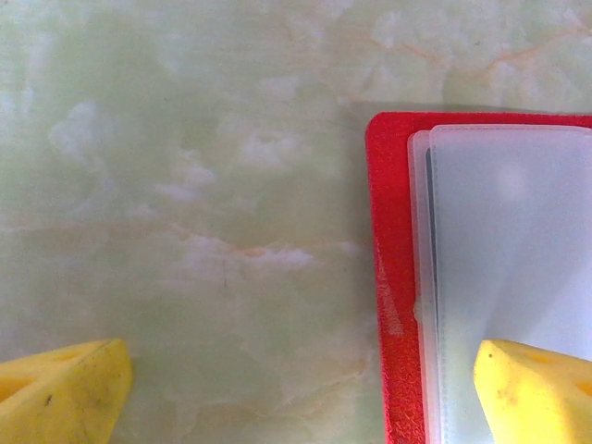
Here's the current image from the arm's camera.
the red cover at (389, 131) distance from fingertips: 0.060m.
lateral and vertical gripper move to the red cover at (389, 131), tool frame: Right by 0.024m and up by 0.045m.
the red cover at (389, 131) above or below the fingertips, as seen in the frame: Above.
